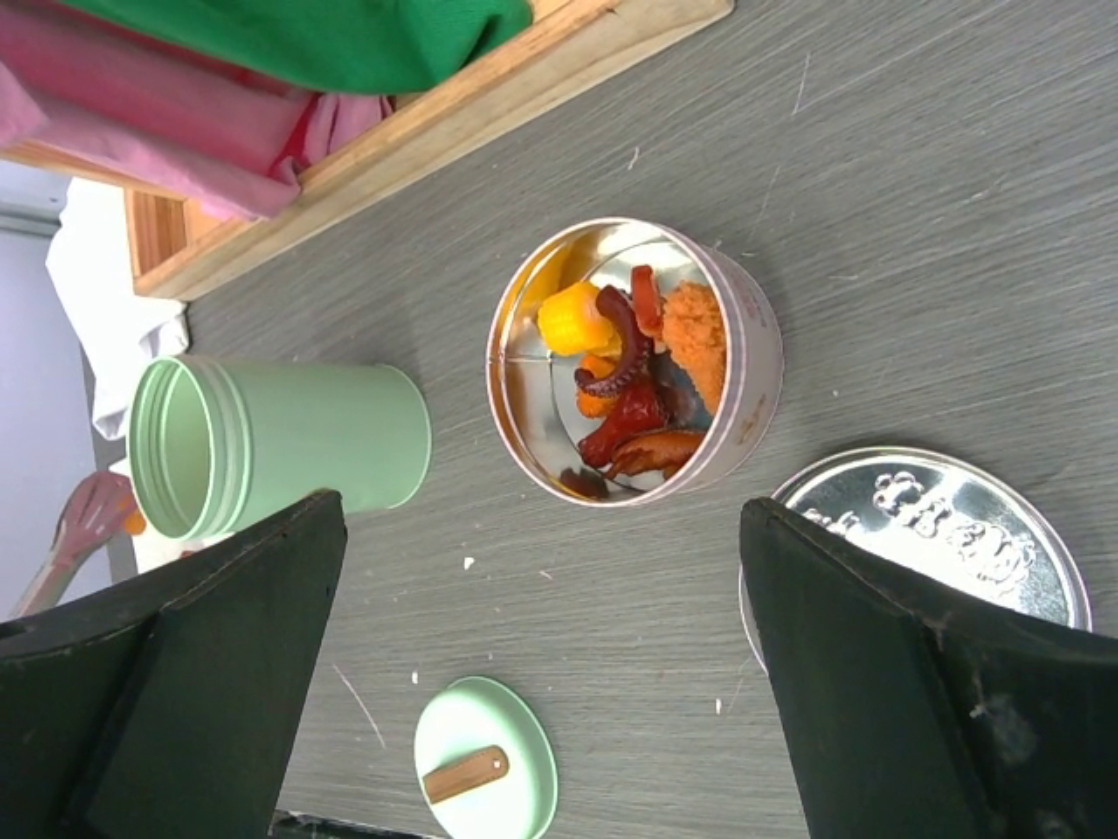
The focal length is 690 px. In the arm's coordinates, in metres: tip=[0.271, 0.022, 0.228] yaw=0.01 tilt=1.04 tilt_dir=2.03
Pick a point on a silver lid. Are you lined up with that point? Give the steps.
Silver lid: pixel (926, 511)
Going straight down, the gripper lands at: (813, 470)
Gap right in the picture ≈ 0.047 m
Gap up in the picture ≈ -0.016 m
Picture right, in the arm's axes = (cos(yaw), sin(yaw)) = (cos(0.01), sin(0.01)) = (1.000, 0.010)
Picture up, in the arm's axes = (-sin(yaw), cos(yaw)) = (-0.010, 1.000)
Move = gap right · picture right + gap up · picture up = 0.047 · (1.000, 0.010) + (-0.016) · (-0.010, 1.000) = (0.047, -0.016) m
Goal = tip + move = (0.271, 0.022) + (0.047, -0.016) = (0.318, 0.006) m
Distance to move = √(0.047² + (-0.016)²) = 0.050 m
Lined up (within 0.02 m)? 0.050 ≥ 0.02, so no
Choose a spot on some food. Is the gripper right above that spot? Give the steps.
Food: pixel (692, 315)
Going straight down, the gripper lands at: (813, 470)
Gap right in the picture ≈ -0.042 m
Gap up in the picture ≈ 0.071 m
Picture right, in the arm's axes = (cos(yaw), sin(yaw)) = (cos(0.01), sin(0.01)) = (1.000, 0.010)
Picture up, in the arm's axes = (-sin(yaw), cos(yaw)) = (-0.010, 1.000)
Move = gap right · picture right + gap up · picture up = -0.042 · (1.000, 0.010) + 0.071 · (-0.010, 1.000) = (-0.043, 0.071) m
Goal = tip + move = (0.271, 0.022) + (-0.043, 0.071) = (0.228, 0.093) m
Distance to move = √((-0.043)² + 0.071²) = 0.083 m
Lined up (within 0.02 m)? 0.083 ≥ 0.02, so no
